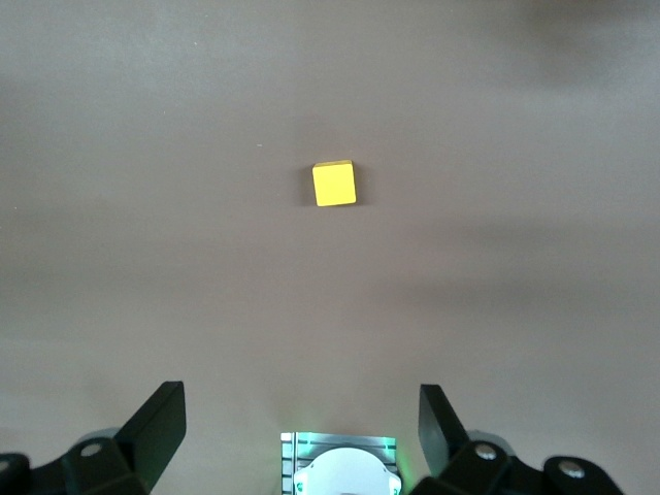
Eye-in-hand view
> Work out how far the yellow block located at x=335, y=185 is from the camera's viewpoint. No need to be exact.
494 millimetres
> Is it the case that pixel x=62, y=363 lies farther from the camera than pixel x=615, y=54? Yes or no?
yes
> Distance between pixel x=615, y=54 and the yellow block located at x=335, y=185 please
No need to be exact.
376 millimetres
> Find the depth of pixel x=605, y=226. No need to be exact.
548 millimetres
> Report the depth value at pixel x=128, y=139. No need to be exact.
534 millimetres
> I want to know how far pixel x=62, y=363 is from pixel x=128, y=139. No need to be exact.
394 millimetres
> What's the distance to pixel x=144, y=77 from the camera position? No need to be exact.
508 millimetres
